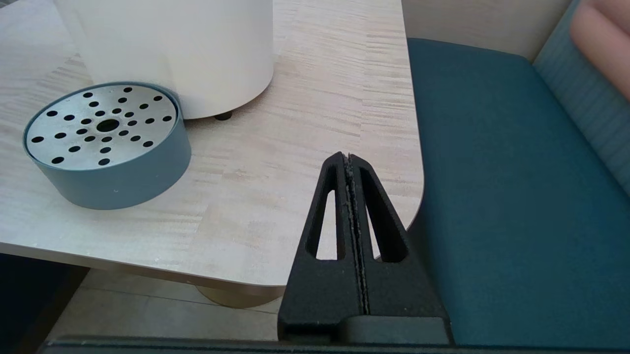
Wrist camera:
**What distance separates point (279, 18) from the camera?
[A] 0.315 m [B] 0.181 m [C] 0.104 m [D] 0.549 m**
D

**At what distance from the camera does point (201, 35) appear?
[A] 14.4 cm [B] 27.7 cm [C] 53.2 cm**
B

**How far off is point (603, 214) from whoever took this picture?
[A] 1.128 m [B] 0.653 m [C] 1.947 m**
B

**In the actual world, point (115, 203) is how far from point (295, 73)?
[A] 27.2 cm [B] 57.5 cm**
A

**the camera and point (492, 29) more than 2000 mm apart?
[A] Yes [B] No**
B

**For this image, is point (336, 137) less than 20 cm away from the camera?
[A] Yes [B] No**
B

